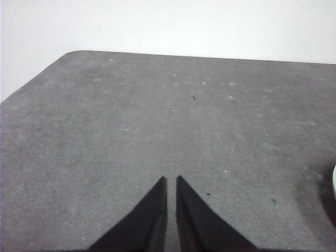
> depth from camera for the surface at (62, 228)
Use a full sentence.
From the viewpoint of this photo, the surface at (62, 228) is 9 inches away.
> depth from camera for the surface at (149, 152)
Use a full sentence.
From the viewpoint of this photo, the surface at (149, 152) is 13 inches away.
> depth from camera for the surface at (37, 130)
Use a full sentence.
From the viewpoint of this photo, the surface at (37, 130) is 14 inches away.
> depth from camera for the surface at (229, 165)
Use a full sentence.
From the viewpoint of this photo, the surface at (229, 165) is 12 inches away.
